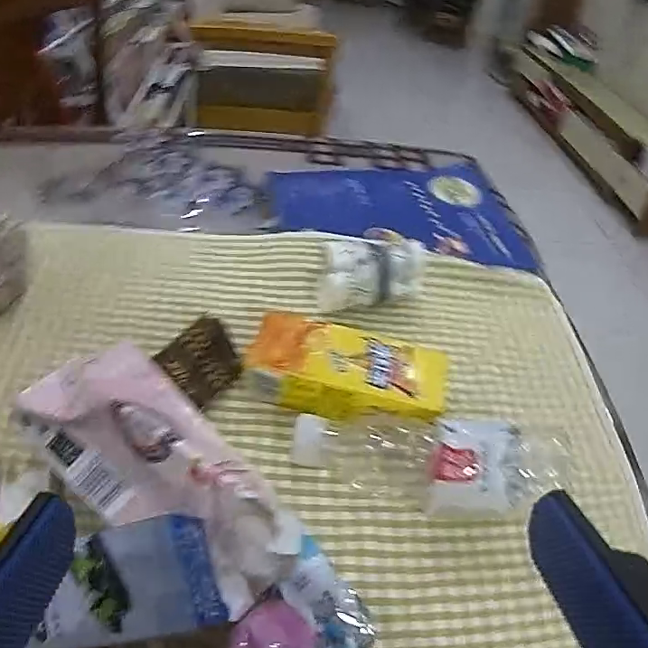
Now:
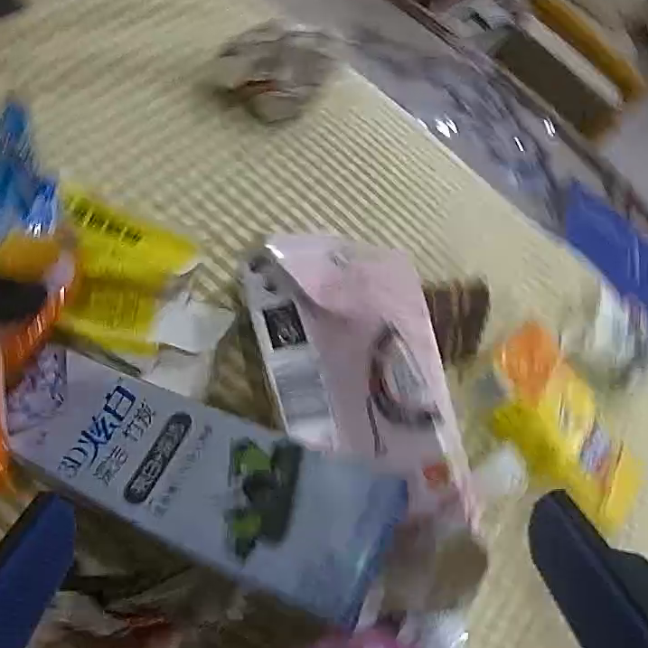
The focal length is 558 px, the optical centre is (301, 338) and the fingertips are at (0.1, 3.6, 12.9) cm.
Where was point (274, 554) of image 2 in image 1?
[133, 615]
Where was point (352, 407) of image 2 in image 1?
[134, 469]
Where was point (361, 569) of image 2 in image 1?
[186, 586]
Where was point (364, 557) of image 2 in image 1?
[181, 577]
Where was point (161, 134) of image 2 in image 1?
out of view
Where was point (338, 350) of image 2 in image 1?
[103, 440]
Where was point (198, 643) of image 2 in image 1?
out of view
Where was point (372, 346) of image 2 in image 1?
[115, 423]
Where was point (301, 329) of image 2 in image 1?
[75, 443]
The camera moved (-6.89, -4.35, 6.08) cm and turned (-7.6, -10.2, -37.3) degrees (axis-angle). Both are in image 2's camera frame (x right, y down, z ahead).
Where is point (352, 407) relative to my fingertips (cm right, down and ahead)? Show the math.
Match in image 1: (134, 469)
Lens distortion: too large to triangulate
Estimated depth ~ 21.1 cm
Right of the camera = (x - centre x) * depth / focal length = (352 - 301) * 21.1 / 558 = 1.9 cm
Down from the camera = (y - centre y) * depth / focal length = (407 - 338) * 21.1 / 558 = 2.6 cm
From the fingertips = (right, down, depth) - fingertips = (1.9, 2.6, 21.1) - (0.1, 3.6, 12.9) = (1.8, -1.0, 8.2) cm
Between the fingers? no
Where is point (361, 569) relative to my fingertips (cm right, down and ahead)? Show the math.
Match in image 1: (186, 586)
Lens distortion: too large to triangulate
Estimated depth ~ 15.7 cm
Right of the camera ~ 1.8 cm
Down from the camera ~ 7.0 cm
From the fingertips = (right, down, depth) - fingertips = (1.8, 7.0, 15.7) - (0.1, 3.6, 12.9) = (1.7, 3.4, 2.8) cm
Between the fingers? no
